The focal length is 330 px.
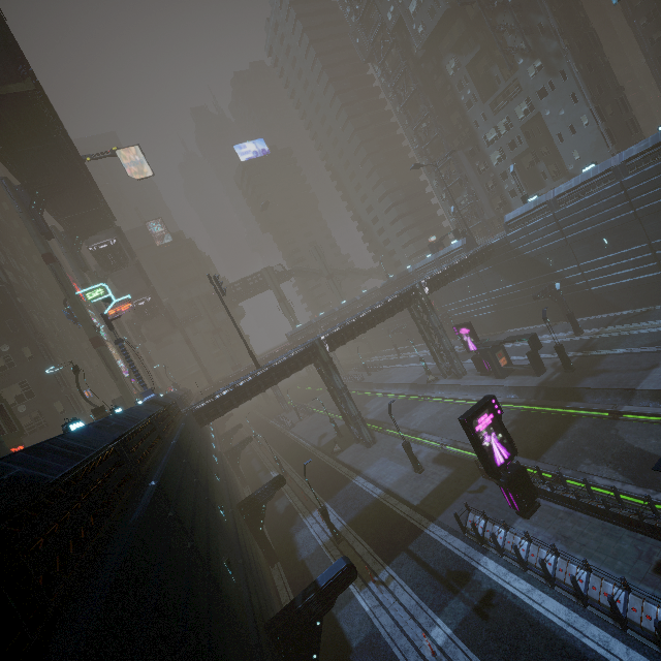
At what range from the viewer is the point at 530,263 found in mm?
38969

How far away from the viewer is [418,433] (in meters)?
31.3

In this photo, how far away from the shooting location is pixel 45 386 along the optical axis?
31797 millimetres

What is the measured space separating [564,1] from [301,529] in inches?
2604

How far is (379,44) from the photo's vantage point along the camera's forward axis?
55281 mm

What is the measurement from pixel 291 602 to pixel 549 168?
192ft

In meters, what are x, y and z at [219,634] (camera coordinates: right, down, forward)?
(-2.38, 6.52, 7.08)

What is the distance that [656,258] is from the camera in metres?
29.2

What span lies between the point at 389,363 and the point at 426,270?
18.5 metres

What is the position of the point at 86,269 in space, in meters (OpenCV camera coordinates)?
(-31.69, -7.97, 42.88)

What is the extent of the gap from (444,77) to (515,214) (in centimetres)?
2940

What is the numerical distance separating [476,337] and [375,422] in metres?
15.0

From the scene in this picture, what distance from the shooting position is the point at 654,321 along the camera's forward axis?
92.7 ft

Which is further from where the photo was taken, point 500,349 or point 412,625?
point 500,349

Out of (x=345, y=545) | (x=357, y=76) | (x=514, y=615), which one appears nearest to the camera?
(x=514, y=615)

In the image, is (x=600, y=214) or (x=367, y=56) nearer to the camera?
(x=600, y=214)

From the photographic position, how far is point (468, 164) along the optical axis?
5416 cm

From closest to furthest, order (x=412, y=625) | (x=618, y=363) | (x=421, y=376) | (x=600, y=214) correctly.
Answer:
(x=412, y=625)
(x=618, y=363)
(x=600, y=214)
(x=421, y=376)

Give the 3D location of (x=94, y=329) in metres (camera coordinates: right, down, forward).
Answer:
(-22.85, -0.05, 32.00)

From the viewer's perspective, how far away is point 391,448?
30312 mm

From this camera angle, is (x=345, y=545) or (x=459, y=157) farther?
(x=459, y=157)

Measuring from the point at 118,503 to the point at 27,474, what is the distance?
87.3 inches

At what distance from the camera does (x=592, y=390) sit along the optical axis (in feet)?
78.4
